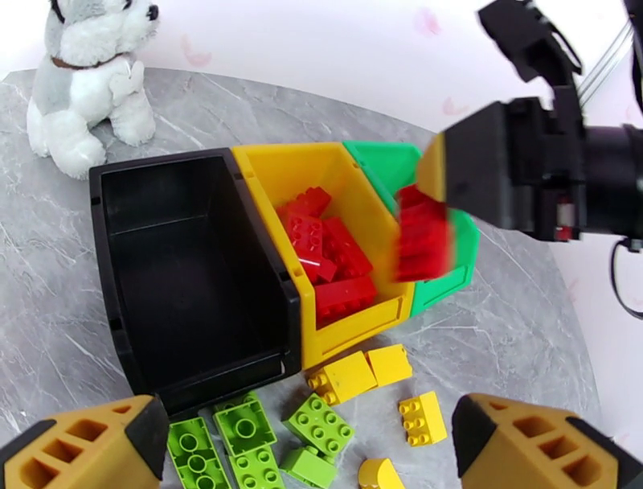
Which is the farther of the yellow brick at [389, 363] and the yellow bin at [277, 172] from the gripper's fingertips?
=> yellow bin
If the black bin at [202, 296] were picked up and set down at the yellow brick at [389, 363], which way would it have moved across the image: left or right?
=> right
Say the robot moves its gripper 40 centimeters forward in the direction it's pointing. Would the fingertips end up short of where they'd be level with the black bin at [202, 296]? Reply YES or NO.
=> NO.
